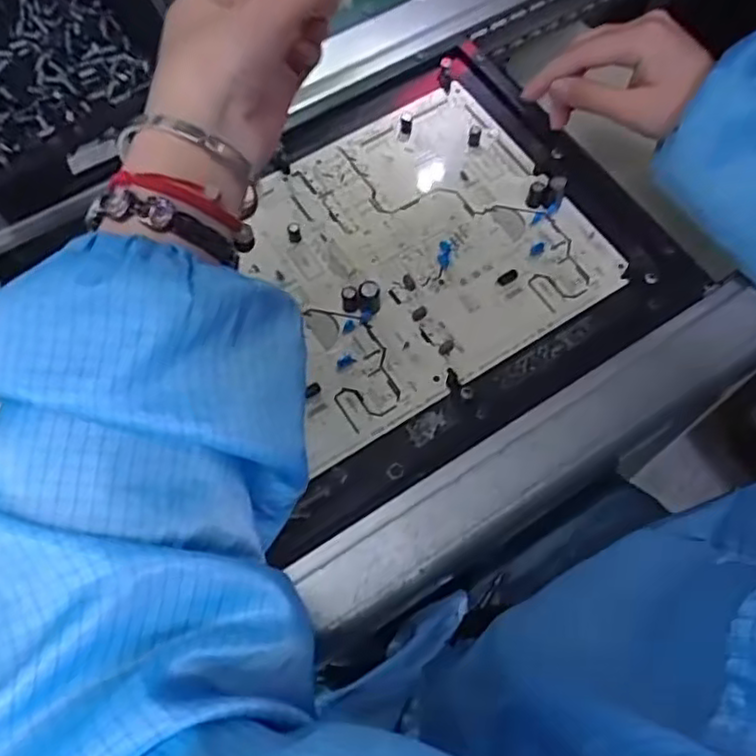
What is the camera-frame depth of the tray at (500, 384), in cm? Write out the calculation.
Opposite edges: (270, 562), (711, 279)
Real size across the view ~ 33.9 cm
Apparent size = sqrt((711 - 270)**2 + (562 - 279)**2) = 524 px
Focal length ~ 710 px
Distance = focal length * real size / apparent size = 710 * 33.9 / 524 = 45.9 cm
